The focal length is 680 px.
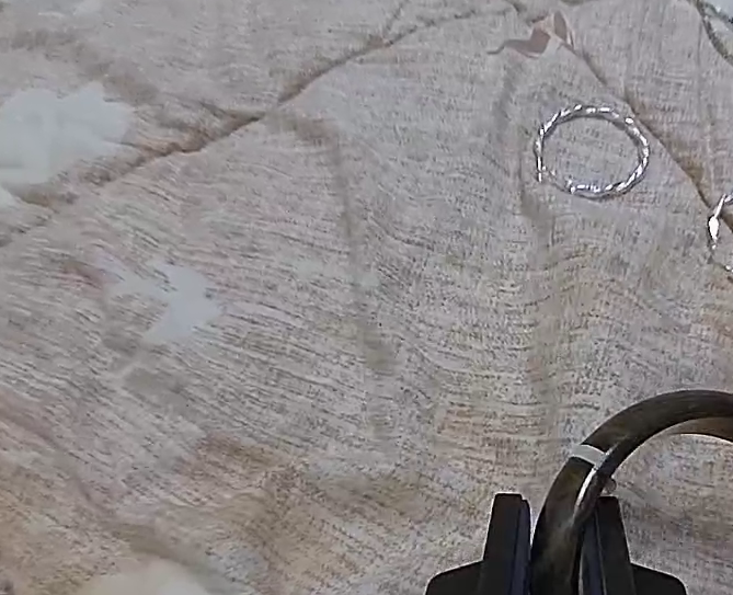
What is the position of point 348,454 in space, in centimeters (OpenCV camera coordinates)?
(-0.6, 4.2, 18.0)

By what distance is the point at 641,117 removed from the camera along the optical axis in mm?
219

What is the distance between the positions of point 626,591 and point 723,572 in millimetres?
81

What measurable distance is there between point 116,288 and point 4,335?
2.10 inches

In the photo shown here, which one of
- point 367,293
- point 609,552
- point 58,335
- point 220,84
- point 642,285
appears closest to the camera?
point 609,552

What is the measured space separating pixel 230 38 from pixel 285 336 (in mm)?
168

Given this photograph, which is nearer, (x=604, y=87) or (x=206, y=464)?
(x=206, y=464)

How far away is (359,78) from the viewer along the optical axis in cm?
25.7

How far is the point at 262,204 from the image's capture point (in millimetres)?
238

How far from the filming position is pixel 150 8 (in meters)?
0.341

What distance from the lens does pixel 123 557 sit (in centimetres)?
18.1

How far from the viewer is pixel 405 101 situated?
0.244 metres

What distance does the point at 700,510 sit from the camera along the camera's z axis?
14.7 cm

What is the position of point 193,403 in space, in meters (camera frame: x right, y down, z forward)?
(-0.054, 0.031, 0.200)

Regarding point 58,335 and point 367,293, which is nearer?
point 367,293

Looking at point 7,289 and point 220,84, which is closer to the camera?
point 7,289

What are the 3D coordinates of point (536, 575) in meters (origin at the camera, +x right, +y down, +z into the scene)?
(0.026, 0.045, 0.101)

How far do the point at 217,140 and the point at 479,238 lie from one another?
12.2cm

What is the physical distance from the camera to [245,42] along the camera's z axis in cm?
29.5

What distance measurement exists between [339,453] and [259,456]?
24mm

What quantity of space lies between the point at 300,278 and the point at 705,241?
128 mm

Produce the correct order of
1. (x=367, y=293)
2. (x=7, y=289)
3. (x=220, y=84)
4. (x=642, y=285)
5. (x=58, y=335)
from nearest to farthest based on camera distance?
(x=642, y=285)
(x=367, y=293)
(x=58, y=335)
(x=7, y=289)
(x=220, y=84)

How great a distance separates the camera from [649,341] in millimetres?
176
